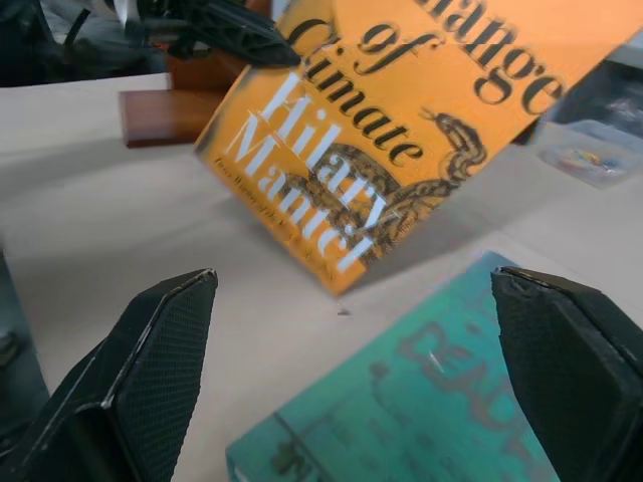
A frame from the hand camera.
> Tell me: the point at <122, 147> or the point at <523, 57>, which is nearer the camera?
the point at <523, 57>
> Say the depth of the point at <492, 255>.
31.4 cm
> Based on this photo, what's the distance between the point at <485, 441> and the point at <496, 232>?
24.9 cm
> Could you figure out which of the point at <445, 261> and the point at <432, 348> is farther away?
the point at <445, 261>
